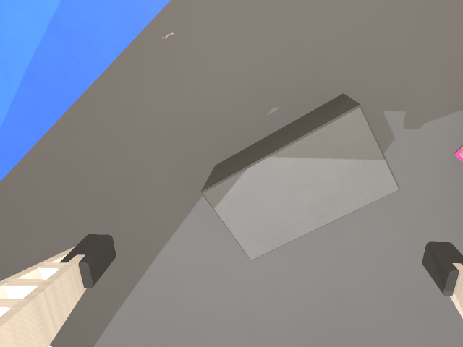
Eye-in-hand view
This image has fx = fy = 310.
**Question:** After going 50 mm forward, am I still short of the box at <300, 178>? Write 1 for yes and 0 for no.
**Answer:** 0

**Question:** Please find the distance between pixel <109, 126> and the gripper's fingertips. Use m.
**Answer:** 0.115 m

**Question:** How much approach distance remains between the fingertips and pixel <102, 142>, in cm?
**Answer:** 7.5 cm

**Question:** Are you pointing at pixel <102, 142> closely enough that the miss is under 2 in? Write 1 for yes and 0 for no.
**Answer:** 0

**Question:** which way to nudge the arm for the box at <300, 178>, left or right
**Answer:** right

